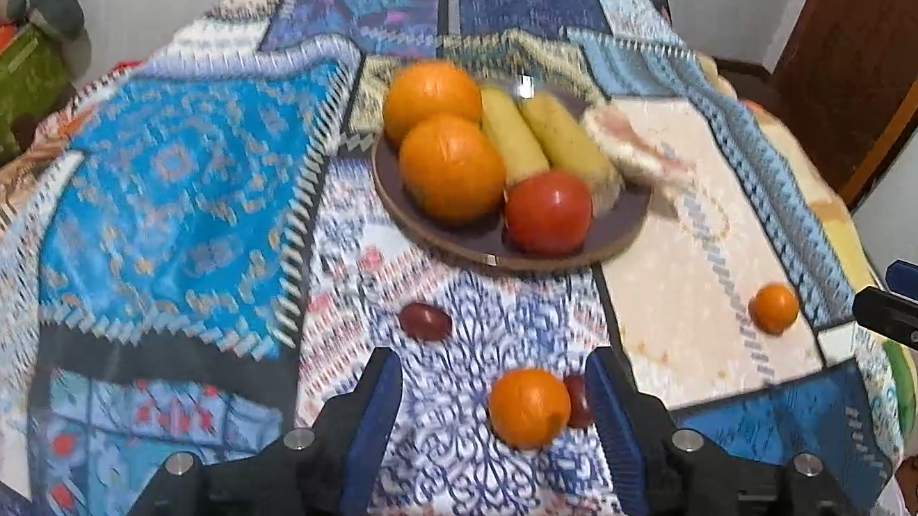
**Taking the brown plate at 466,245 as the fixed target, in which direction, right or left, must the pale fruit slice travel within the frame?**
left

**Is the small orange at 528,407 supposed to come closer to the camera or go farther from the camera to get to the pale fruit slice?**
farther

**Looking at the gripper camera image, is the small orange at 528,407 narrower than 0.015 m?**
no

**To get to the small orange at 528,407, does the pale fruit slice need to travel up or down in the frame?**
down

**Which way does the small orange at 528,407 have to go in the picture to reach the red tomato at 549,211? Up or down?**
up

**Image-space vertical direction needed to move the brown plate at 466,245 onto the small orange at 528,407: up or down?**
down

